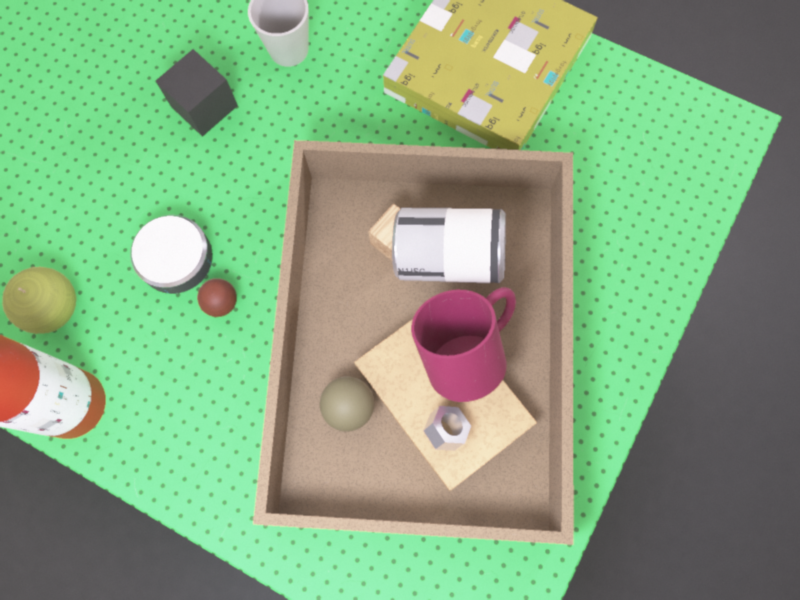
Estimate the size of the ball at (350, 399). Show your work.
Physical span ≈ 5.4 cm
Opposite edges: (327, 423), (365, 385)
Apparent span = sqrt((365 - 327)^2 + (423 - 385)^2) = 54 px
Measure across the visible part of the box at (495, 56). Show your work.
Physical span ≈ 18.2 cm
Opposite edges: (421, 18), (557, 89)
Apparent span = sqrt((557 - 421)^2 + (89 - 18)^2) = 153 px
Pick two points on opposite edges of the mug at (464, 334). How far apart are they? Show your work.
Physical span ≈ 10.9 cm
Opposite edges: (462, 290), (468, 401)
Apparent span = sqrt((468 - 462)^2 + (401 - 290)^2) = 111 px
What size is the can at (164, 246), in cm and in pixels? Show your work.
Physical span ≈ 8.9 cm
Opposite edges: (143, 225), (199, 282)
Apparent span = sqrt((199 - 143)^2 + (282 - 225)^2) = 80 px
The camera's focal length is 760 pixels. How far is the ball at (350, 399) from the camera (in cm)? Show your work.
Depth = focal length * physical span / apparent span = 760 * 5.4 / 54 = 76.0 cm
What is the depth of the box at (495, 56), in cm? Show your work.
Depth = focal length * physical span / apparent span = 760 * 18.2 / 153 = 90.4 cm
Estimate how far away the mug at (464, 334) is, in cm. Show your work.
Depth = focal length * physical span / apparent span = 760 * 10.9 / 111 = 74.6 cm
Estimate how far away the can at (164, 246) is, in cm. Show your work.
Depth = focal length * physical span / apparent span = 760 * 8.9 / 80 = 84.5 cm
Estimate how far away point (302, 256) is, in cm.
84.7
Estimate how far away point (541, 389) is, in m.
0.812
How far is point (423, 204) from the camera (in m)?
0.873
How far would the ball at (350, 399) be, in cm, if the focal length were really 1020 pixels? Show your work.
Depth = focal length * physical span / apparent span = 1020 * 5.4 / 54 = 102.0 cm
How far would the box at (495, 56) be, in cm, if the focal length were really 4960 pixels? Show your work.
Depth = focal length * physical span / apparent span = 4960 * 18.2 / 153 = 590.0 cm
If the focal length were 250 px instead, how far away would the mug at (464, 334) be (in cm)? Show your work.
Depth = focal length * physical span / apparent span = 250 * 10.9 / 111 = 24.5 cm
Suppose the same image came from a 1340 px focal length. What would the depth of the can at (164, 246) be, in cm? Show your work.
Depth = focal length * physical span / apparent span = 1340 * 8.9 / 80 = 149.1 cm
